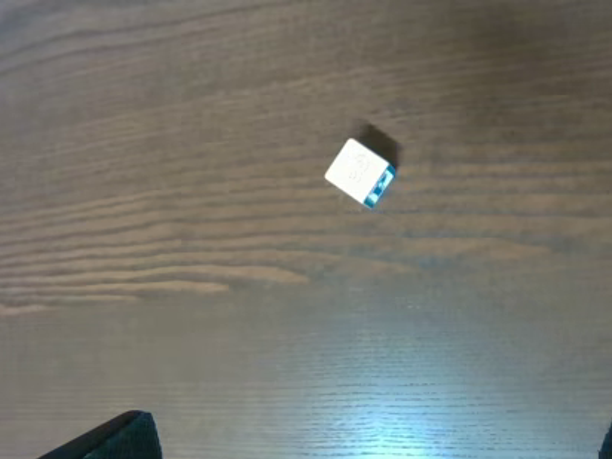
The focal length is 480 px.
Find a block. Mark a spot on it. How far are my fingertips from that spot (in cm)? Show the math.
Where the fingertips would meet: pixel (369, 439), depth ≈ 9.5 cm
Block: pixel (360, 173), depth ≈ 29.7 cm
Forward = object depth - fingertip depth = 29.7 - 9.5 = 20.2 cm
Right of the fingertips ≈ -0.8 cm
Down from the fingertips ≈ -9.3 cm
Distance = √(forward² + right² + down²) = √(20.2² + (-0.8)² + (-9.3)²) = 22.3 cm
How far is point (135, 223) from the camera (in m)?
0.36
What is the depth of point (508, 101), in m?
0.31
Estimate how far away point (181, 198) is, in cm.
35.7
